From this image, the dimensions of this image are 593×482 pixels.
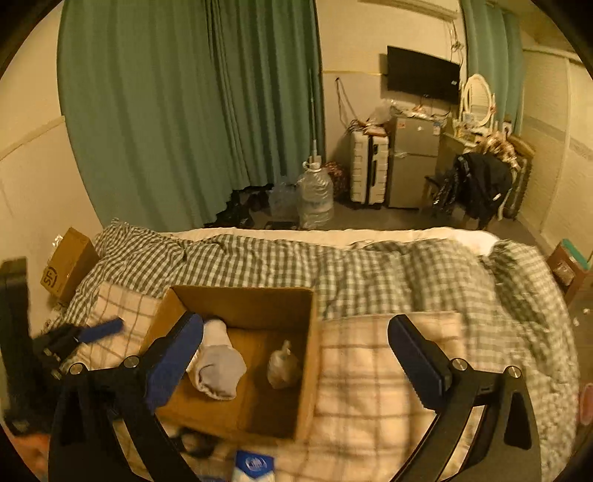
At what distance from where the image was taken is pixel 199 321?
0.103 meters

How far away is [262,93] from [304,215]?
1199mm

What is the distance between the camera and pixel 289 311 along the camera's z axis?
0.308 metres

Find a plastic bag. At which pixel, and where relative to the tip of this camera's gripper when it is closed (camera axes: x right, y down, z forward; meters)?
(283, 365), offset (-0.017, 0.104, 0.122)

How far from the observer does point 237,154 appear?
6.678 ft

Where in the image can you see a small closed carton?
(66, 265)

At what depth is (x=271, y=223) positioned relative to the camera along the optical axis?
5.980ft

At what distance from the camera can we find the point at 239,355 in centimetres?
27.9

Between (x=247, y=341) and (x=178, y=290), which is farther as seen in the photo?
(x=247, y=341)

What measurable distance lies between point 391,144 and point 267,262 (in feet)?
5.161

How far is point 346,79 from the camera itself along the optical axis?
1.525 meters

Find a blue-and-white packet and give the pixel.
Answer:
(254, 467)

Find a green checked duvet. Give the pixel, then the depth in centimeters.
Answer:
(370,270), 39.8 centimeters

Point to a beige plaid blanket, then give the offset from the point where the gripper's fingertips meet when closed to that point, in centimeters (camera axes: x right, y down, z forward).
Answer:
(370, 370), offset (9.8, 12.6, 13.4)

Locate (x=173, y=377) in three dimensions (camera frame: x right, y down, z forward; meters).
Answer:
(-0.048, 0.051, 0.070)

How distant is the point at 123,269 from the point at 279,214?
1491 mm

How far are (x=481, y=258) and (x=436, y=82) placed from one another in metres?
1.929

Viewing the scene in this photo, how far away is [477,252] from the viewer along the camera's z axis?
0.457 metres

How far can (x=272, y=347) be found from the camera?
326mm

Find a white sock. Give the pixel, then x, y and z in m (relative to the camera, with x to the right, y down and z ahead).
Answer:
(219, 362), at (-0.095, 0.139, 0.245)

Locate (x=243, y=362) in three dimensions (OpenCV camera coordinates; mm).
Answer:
(-73, 155, 281)

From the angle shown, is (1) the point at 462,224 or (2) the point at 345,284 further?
(1) the point at 462,224
